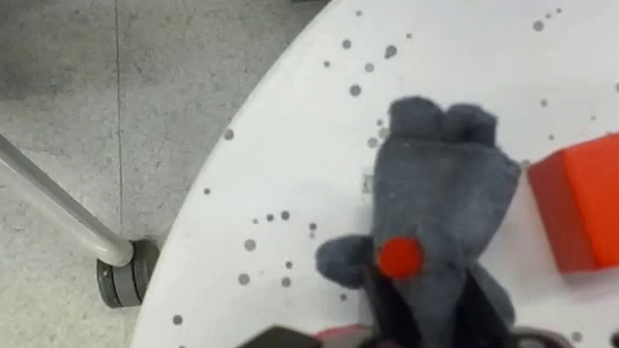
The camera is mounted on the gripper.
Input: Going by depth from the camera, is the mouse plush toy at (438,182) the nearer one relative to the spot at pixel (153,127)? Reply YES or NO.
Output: YES
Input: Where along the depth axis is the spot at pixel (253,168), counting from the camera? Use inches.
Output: 8.1 in
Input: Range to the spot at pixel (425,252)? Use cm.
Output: 15.8 cm
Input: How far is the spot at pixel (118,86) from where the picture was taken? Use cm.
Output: 78.7 cm
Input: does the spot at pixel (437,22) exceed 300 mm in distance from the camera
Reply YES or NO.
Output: NO
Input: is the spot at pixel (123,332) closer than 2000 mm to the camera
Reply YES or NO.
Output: YES
